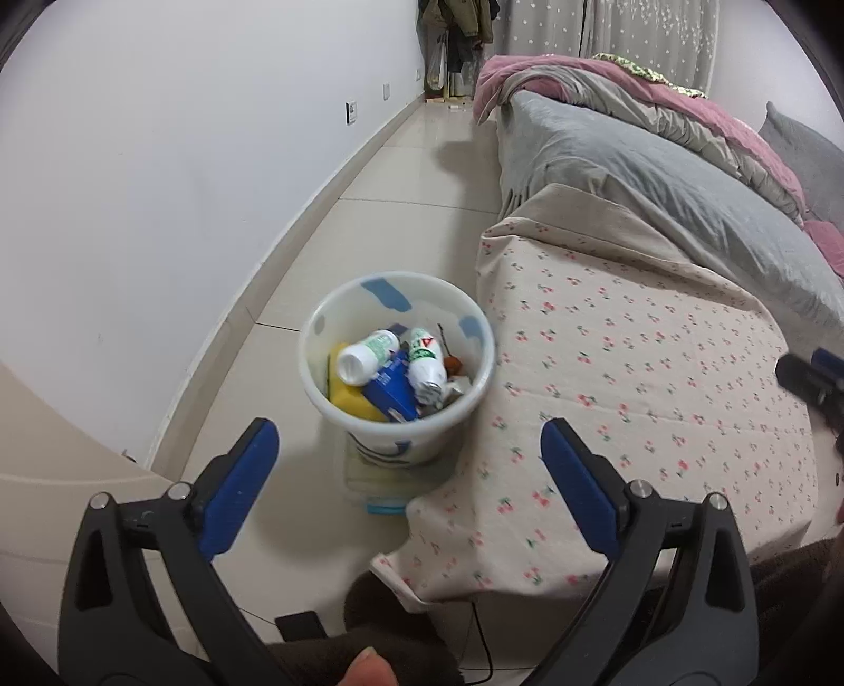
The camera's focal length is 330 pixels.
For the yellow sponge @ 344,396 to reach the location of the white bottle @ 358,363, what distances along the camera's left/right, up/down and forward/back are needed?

right 0.016 meters, then up 0.032 meters, then back 0.007 meters

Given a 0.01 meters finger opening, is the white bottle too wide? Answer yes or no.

yes

